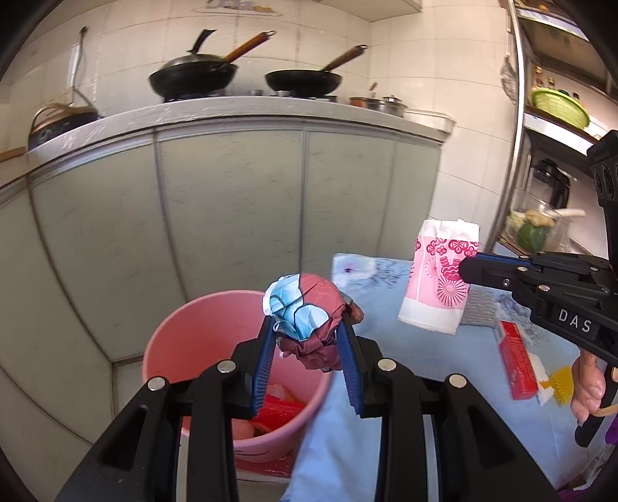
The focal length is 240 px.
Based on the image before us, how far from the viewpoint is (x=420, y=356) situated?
0.862 feet

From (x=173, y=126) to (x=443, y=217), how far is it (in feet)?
3.97

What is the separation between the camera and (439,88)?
81.0cm

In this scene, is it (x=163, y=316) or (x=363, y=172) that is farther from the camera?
(x=363, y=172)

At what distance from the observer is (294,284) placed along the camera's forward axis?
12.3 centimetres

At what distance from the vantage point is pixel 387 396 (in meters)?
0.07

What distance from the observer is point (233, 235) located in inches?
25.42

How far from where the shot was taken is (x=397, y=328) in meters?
0.30

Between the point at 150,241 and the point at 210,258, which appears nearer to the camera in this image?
the point at 150,241

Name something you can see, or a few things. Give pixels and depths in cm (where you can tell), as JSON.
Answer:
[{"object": "round pink plastic bucket", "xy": [185, 332], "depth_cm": 30.2}, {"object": "crumpled wrapper ball", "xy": [305, 309], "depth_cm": 11.4}, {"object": "flat red box", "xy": [518, 359]}]

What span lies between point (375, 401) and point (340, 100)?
1.48 metres

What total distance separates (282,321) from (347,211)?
759mm

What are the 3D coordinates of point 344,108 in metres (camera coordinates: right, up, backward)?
(0.111, 0.457, -0.598)

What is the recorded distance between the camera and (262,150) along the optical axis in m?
0.57

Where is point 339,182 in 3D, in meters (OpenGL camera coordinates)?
(0.105, 0.259, -0.747)

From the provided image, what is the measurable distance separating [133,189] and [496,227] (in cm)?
96.3

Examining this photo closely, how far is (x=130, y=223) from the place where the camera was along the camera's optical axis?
1.520 feet

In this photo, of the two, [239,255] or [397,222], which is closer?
[239,255]
